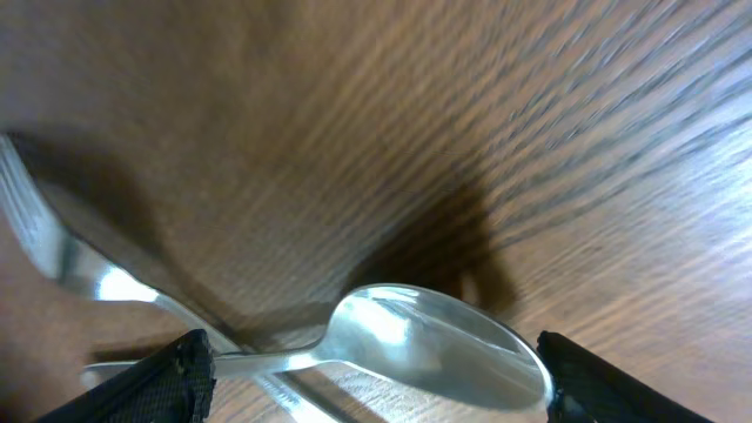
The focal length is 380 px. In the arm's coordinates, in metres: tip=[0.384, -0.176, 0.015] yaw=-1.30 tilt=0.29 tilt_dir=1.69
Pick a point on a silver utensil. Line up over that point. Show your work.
Silver utensil: pixel (405, 334)
Spot straight below the gripper: (383, 322)
Error right in the image ~ 0.006 m
Error up in the image ~ -0.002 m
Image right, in the arm's axes = (cos(yaw), sin(yaw)) = (cos(-1.30), sin(-1.30)) = (0.267, -0.964)
Image up, in the arm's axes = (-sin(yaw), cos(yaw)) = (0.964, 0.267)
Move = error right * image right + error up * image up = 0.006 * (0.267, -0.964) + (-0.002) * (0.964, 0.267) = (0.000, -0.006) m
Target = tip + move = (0.384, -0.176) + (0.000, -0.006) = (0.384, -0.182) m
Distance to move = sqrt(0.000**2 + (-0.006)**2) = 0.006 m
Lined up already (within 0.02 m)? 0.006 < 0.02, so yes
